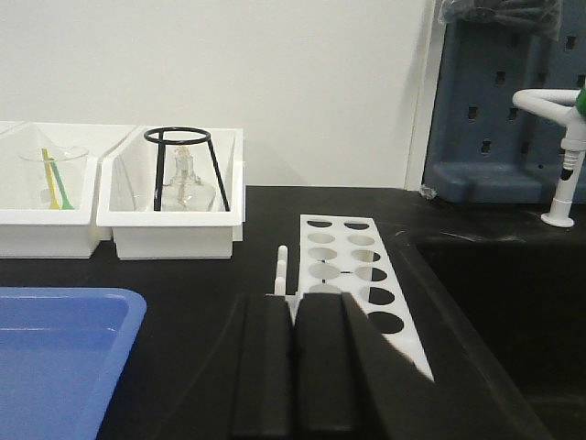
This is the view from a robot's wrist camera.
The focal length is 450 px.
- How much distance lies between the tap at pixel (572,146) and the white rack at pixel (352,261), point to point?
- 30.7 cm
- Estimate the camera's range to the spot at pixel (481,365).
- 38.5 cm
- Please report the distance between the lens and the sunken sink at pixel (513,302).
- 65.8 cm
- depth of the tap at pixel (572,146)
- 48.3 cm
